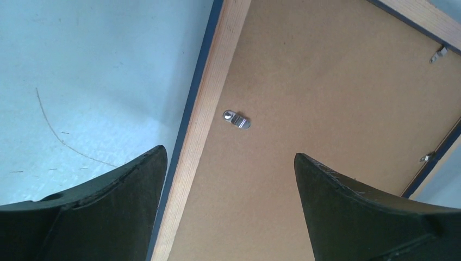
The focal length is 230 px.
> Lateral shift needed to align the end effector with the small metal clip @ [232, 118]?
3 mm to the right.
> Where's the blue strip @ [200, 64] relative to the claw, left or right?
Left.
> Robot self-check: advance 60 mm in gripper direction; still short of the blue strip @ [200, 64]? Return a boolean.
False
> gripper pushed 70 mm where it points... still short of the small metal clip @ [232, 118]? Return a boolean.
False
